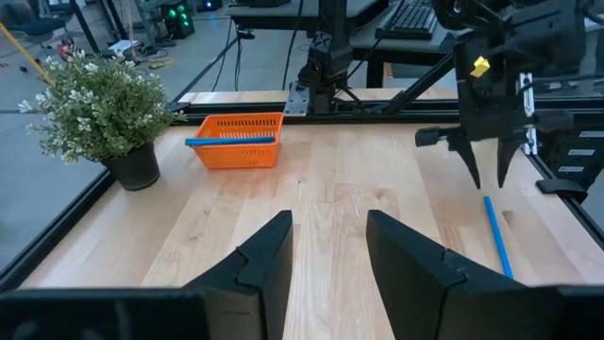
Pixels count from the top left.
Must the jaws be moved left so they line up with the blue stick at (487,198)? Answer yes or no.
No.

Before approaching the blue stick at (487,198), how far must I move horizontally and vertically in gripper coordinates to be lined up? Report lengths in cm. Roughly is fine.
26 right, 13 down

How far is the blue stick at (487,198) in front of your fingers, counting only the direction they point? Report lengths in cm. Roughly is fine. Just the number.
31

